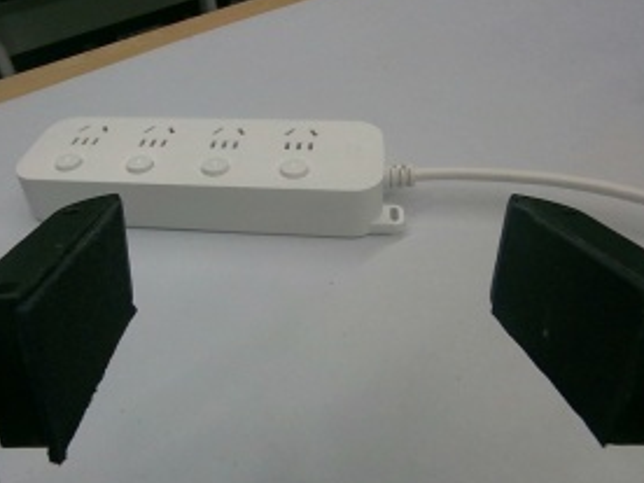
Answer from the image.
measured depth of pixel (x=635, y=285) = 8 centimeters
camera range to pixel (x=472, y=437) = 19 centimeters
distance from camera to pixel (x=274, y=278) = 25 centimeters
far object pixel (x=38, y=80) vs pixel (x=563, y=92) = pixel (x=38, y=80)
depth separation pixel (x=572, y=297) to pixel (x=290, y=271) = 16 centimeters
